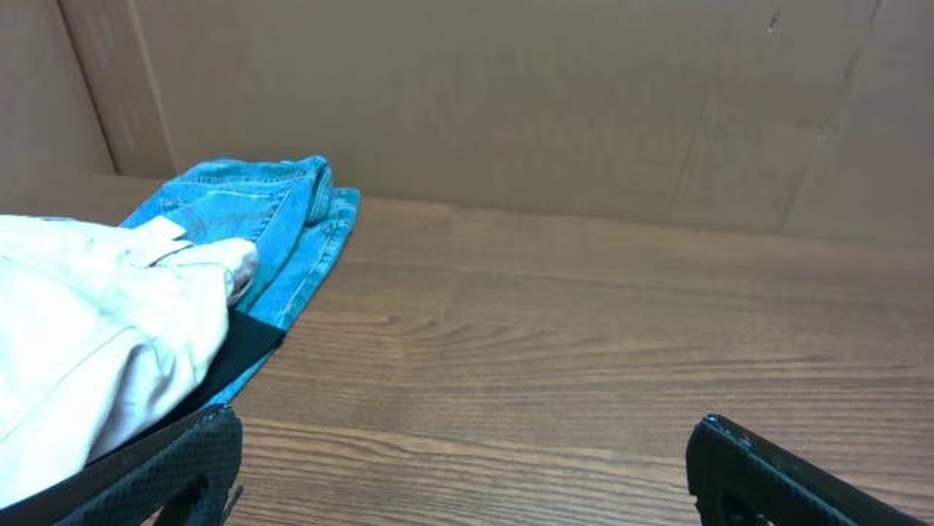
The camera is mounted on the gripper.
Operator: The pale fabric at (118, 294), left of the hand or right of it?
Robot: left
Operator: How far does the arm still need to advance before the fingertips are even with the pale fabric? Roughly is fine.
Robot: ~21 centimetres
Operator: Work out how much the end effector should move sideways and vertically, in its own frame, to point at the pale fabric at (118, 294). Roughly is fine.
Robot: 24 centimetres left, 9 centimetres down
